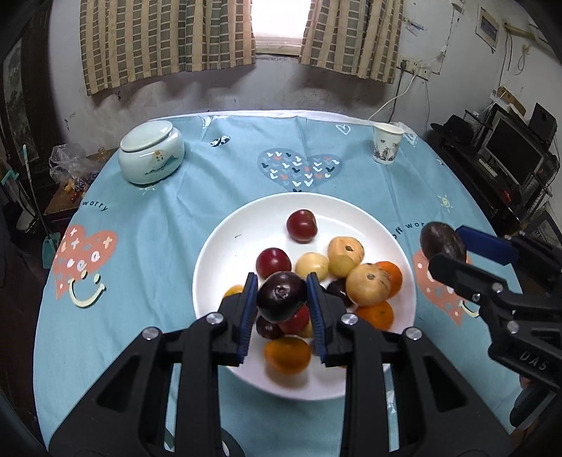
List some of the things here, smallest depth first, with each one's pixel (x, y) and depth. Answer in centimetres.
1. orange fruit: [288, 355], 16.2 cm
2. beige round fruit: [367, 284], 18.5 cm
3. orange fruit: [380, 315], 18.8 cm
4. orange fruit: [395, 275], 21.5 cm
5. beige round fruit: [340, 265], 22.6 cm
6. beige round fruit: [310, 262], 22.6 cm
7. beige round fruit: [351, 247], 24.6 cm
8. white plate: [231, 251], 25.8 cm
9. white paper cup: [387, 137], 39.1 cm

